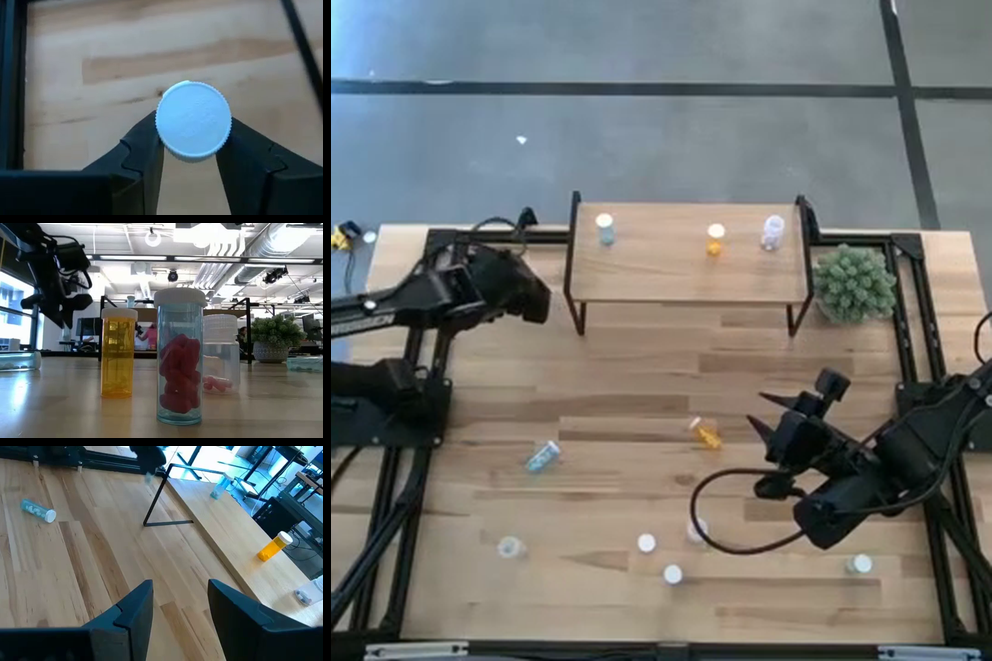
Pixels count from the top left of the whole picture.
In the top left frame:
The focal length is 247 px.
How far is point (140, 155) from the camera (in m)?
0.07
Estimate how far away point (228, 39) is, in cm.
22.1
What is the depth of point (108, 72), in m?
0.21
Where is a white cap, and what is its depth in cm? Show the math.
Position in the image: (193, 120)
Edge pixels: (165, 147), (220, 93)
Apparent span = √((220 - 165)² + (147 - 93)²) = 77 px
True span ≈ 2.7 cm
Depth = focal length · true span / apparent span = 247 · 2.7 / 77 = 8.7 cm
